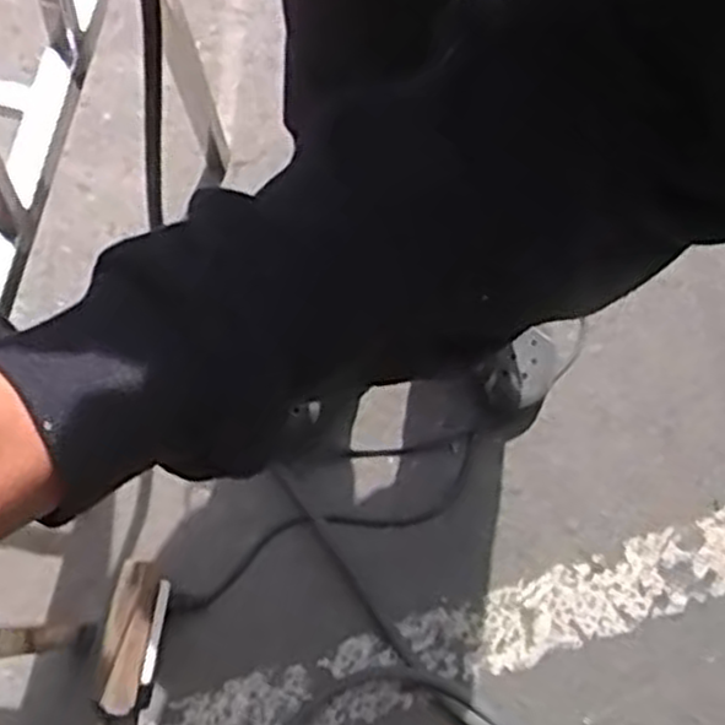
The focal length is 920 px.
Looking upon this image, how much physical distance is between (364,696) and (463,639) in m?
0.123

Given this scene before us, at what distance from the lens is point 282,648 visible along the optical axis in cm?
99.9

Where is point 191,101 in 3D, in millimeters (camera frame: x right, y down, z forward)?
(-211, -323, 1165)

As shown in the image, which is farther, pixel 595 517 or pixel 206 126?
pixel 206 126

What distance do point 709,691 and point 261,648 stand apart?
47.9cm

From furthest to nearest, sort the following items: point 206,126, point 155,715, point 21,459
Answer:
point 206,126
point 155,715
point 21,459

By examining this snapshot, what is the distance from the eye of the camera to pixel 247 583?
1014mm

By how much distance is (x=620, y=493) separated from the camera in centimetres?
104.5

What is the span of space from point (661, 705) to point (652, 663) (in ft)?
0.154

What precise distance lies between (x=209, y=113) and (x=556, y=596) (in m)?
0.718

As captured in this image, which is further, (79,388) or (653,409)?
(653,409)

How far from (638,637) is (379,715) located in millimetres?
300

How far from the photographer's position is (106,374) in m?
0.210

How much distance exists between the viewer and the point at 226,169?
1.150 m

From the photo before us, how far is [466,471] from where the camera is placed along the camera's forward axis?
1.054m

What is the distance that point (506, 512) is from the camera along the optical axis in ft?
3.427

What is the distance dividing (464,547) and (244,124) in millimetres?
585

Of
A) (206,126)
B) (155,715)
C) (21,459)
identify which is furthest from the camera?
(206,126)

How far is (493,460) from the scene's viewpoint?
3.465ft

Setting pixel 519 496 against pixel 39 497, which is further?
pixel 519 496

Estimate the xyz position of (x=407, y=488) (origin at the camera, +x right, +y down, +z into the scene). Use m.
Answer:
(0.053, 0.146, 1.055)

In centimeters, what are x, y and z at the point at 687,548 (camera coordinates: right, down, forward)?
(36.9, 21.2, 102.3)

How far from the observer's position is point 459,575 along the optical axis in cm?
102.3
